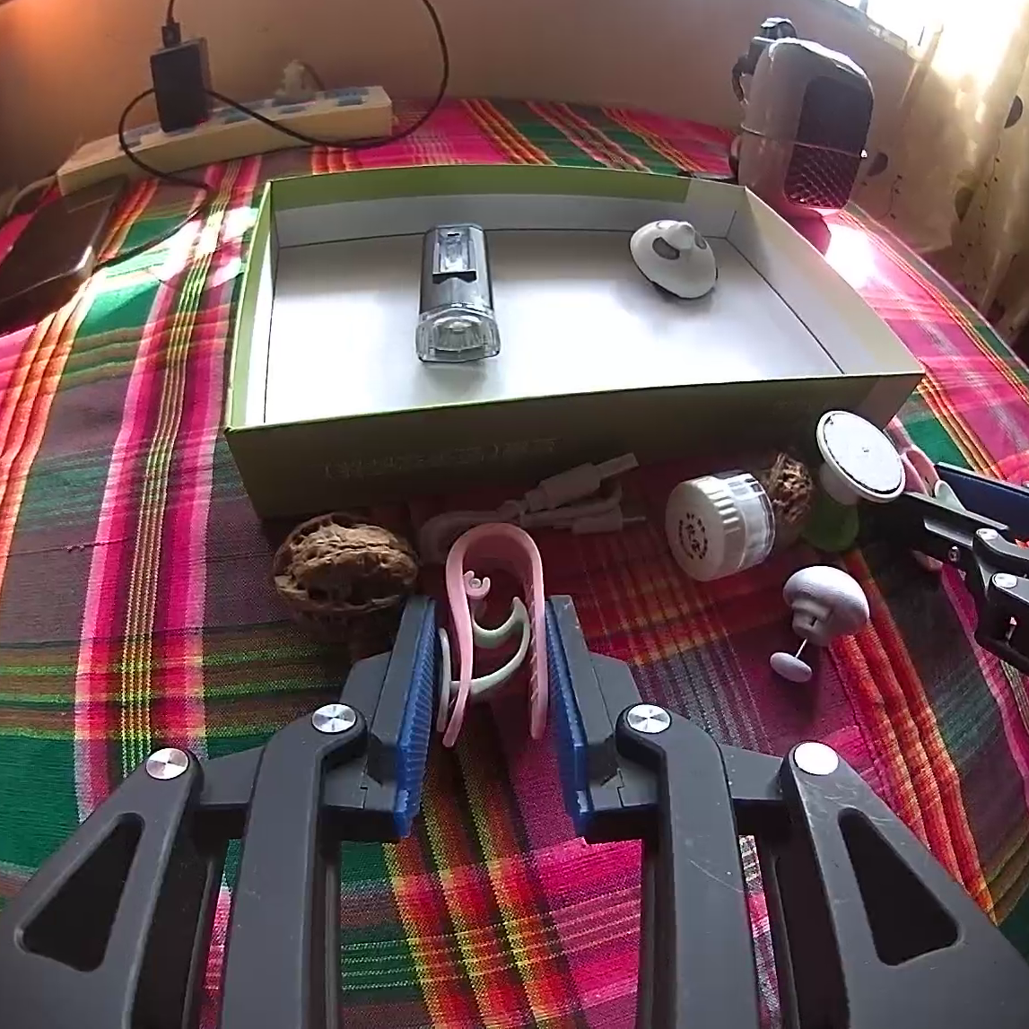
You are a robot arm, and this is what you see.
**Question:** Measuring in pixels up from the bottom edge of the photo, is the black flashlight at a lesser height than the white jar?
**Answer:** no

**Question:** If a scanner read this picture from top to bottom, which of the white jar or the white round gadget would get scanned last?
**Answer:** the white jar

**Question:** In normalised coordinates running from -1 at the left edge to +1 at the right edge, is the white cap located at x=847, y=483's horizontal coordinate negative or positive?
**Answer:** positive

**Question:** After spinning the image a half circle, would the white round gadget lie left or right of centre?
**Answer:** left

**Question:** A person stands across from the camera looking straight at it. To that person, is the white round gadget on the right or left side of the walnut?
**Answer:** left

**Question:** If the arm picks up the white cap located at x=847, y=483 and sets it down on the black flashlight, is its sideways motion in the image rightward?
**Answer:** no

